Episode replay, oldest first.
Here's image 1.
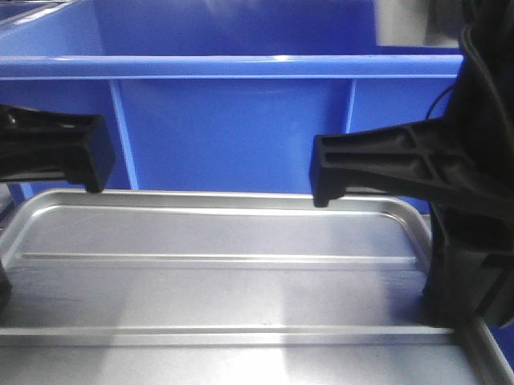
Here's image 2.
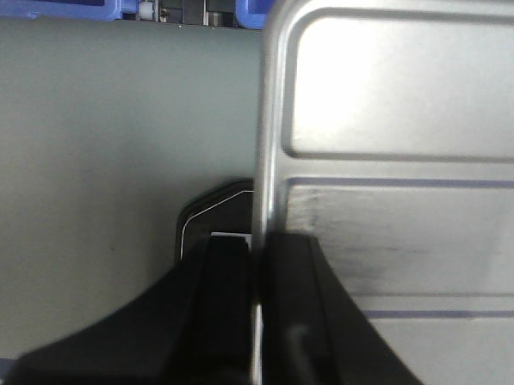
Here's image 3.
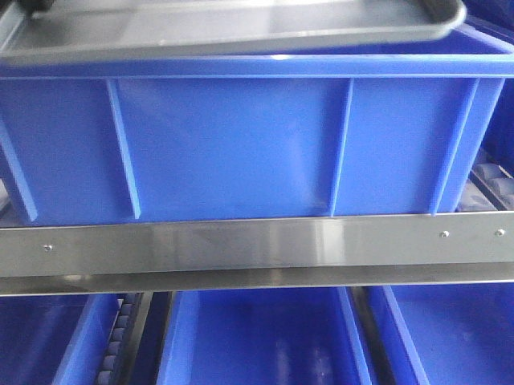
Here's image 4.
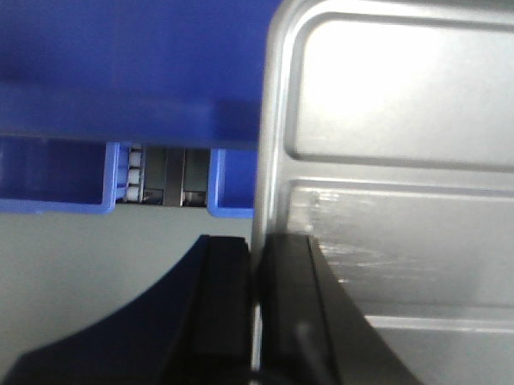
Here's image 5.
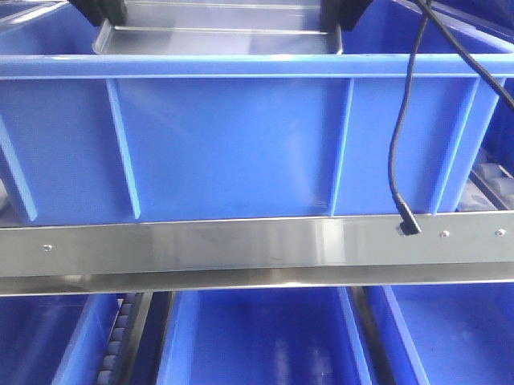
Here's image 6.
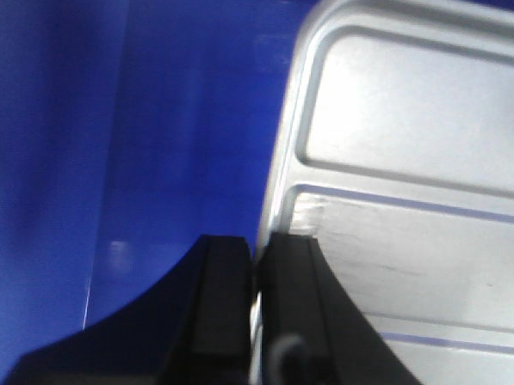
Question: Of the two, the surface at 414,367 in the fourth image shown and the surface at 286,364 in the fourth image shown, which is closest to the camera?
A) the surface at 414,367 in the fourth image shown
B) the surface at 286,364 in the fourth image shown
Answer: B)

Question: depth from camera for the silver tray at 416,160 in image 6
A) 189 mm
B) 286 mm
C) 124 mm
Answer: C)

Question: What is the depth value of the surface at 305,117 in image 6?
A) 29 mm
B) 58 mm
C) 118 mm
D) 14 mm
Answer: C)

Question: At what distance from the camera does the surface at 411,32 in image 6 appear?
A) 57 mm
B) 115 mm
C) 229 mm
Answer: B)

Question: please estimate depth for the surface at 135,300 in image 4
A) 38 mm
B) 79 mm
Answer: B)

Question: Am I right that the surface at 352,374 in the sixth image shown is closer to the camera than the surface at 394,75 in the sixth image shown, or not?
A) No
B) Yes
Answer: B)

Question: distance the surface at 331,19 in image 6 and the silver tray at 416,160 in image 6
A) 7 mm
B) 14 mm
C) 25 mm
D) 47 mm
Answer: D)

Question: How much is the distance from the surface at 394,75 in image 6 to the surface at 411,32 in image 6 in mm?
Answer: 12 mm

